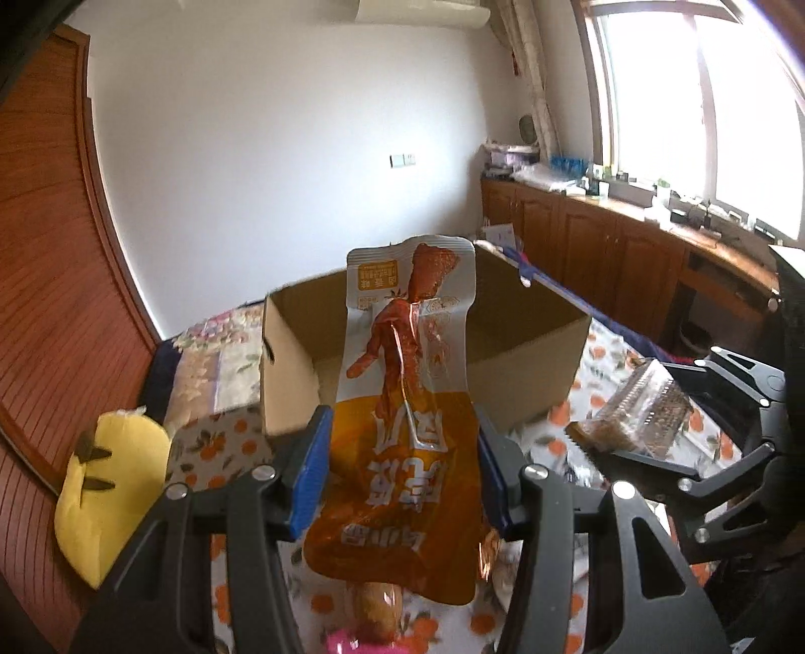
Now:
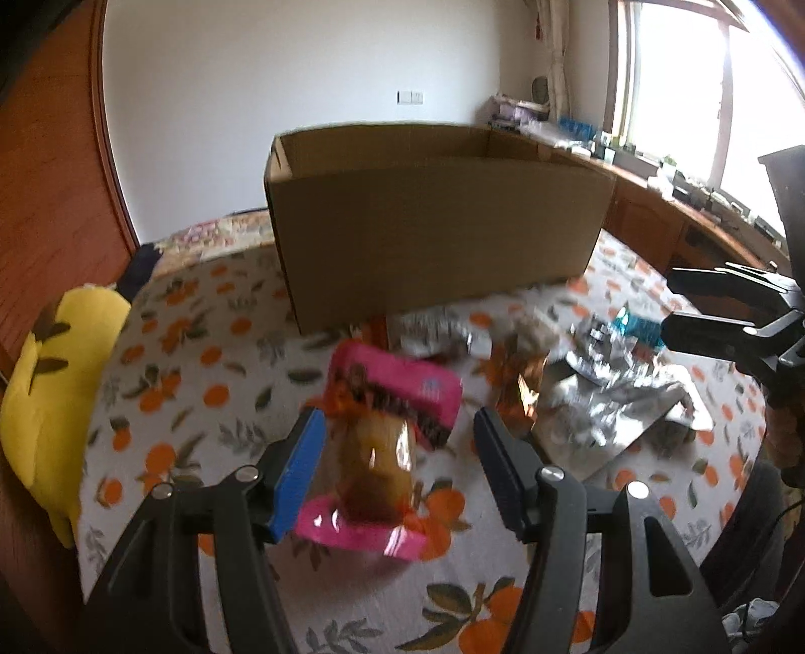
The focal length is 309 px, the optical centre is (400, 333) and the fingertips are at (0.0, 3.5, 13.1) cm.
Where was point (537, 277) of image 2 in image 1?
[517, 420]
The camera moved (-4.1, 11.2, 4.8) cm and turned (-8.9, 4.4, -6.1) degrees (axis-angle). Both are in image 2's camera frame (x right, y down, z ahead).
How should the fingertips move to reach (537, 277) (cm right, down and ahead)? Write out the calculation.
Same point in image 1: (517, 420)
Lens distortion: too large to triangulate
Estimated depth ≈ 27.8 cm
Right of the camera ≈ 13.4 cm
Down from the camera ≈ -5.4 cm
Offset = (right, down, depth) - fingertips = (13.4, -5.4, 27.8) - (0.0, 3.5, 13.1) = (13.4, -8.9, 14.7) cm
Between the fingers? no
